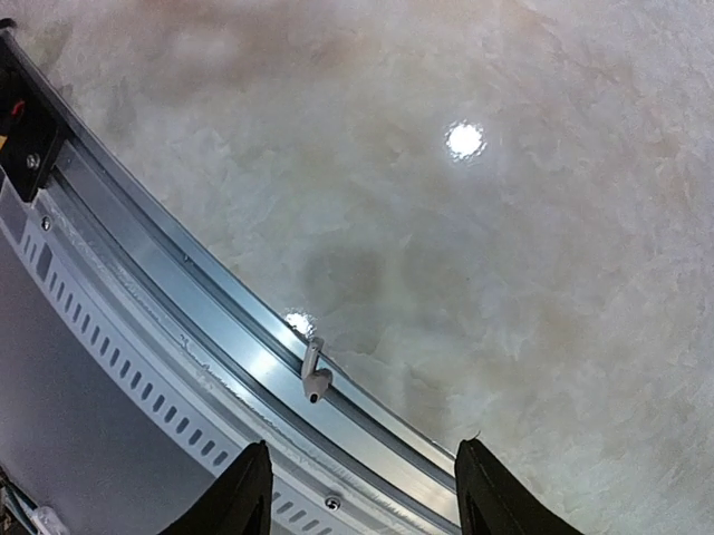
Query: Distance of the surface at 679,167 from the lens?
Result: 6.2 inches
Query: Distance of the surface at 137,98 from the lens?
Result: 7.5 inches
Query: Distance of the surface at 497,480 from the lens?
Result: 2.7 inches
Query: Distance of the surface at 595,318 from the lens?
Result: 6.9 inches
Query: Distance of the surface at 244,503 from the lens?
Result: 2.9 inches
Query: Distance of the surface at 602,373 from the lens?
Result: 7.1 inches
